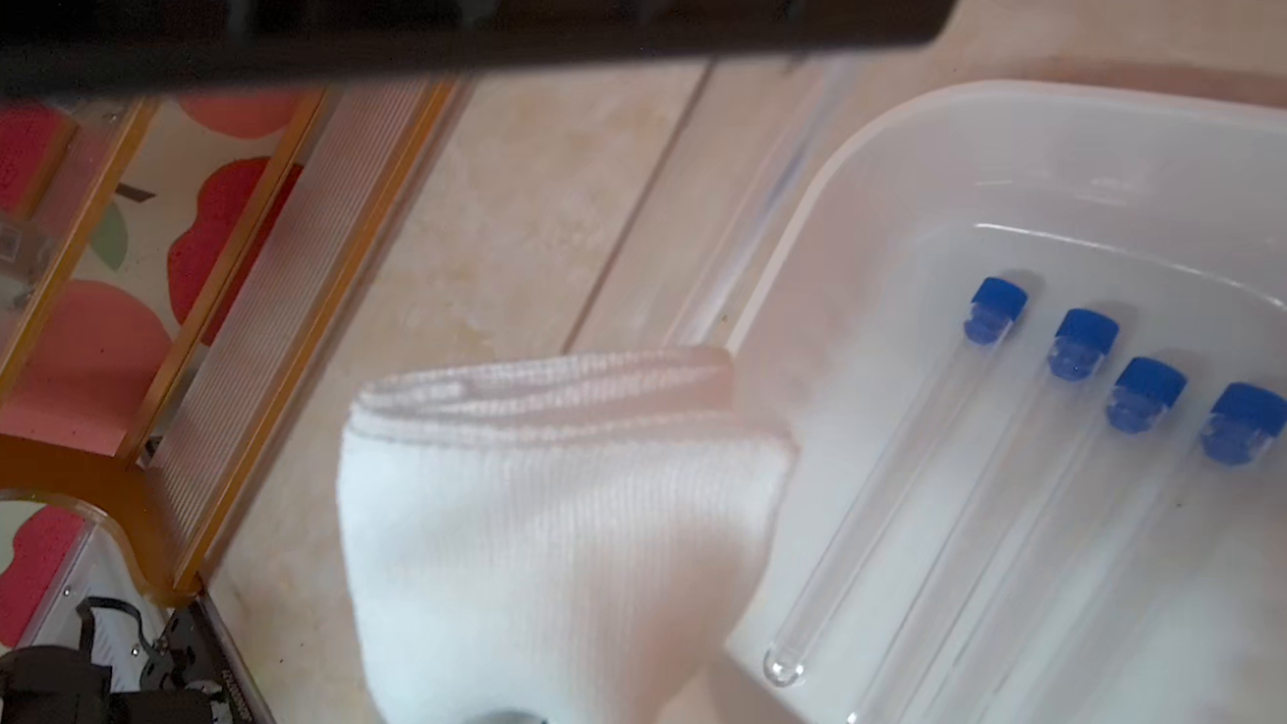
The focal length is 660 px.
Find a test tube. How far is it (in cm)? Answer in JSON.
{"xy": [948, 387], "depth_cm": 24.6}
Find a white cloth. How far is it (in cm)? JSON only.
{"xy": [555, 497], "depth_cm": 8.3}
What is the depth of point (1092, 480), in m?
0.214
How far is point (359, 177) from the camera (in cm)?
50.6
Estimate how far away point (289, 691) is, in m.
0.407
